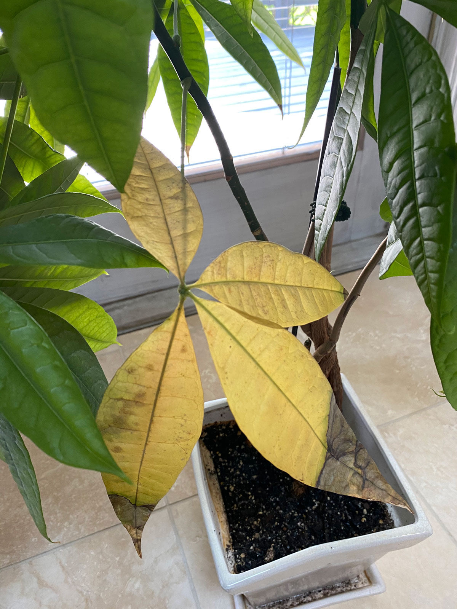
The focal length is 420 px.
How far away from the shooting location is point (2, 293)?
0.23 m

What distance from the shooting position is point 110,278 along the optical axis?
1.17 metres

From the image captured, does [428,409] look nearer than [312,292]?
No

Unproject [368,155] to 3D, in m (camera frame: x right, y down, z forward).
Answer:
(0.38, -0.40, 1.14)

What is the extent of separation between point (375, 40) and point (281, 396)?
0.98 ft

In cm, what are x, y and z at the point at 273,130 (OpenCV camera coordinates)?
(12, -46, 111)

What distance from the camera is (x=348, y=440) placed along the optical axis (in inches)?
10.7

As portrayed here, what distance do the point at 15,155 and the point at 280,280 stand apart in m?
0.29

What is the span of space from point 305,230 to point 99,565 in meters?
0.98

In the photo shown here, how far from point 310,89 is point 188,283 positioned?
0.95 metres

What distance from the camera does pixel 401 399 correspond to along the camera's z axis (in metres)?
0.96

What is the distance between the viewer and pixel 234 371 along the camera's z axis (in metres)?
0.24

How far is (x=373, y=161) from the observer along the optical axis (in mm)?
1157

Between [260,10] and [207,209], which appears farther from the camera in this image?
[207,209]

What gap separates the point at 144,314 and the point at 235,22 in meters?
0.91

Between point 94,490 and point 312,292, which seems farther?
point 94,490

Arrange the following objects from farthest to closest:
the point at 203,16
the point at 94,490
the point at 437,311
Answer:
the point at 94,490
the point at 203,16
the point at 437,311

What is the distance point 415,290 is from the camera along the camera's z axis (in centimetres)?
121

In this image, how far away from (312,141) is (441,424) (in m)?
0.78

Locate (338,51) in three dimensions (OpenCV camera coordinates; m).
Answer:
(0.10, -0.23, 0.38)

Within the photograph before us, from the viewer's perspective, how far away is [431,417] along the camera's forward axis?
918 millimetres

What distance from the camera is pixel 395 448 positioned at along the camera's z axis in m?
0.88

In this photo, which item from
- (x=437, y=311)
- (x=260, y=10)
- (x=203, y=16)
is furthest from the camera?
(x=260, y=10)
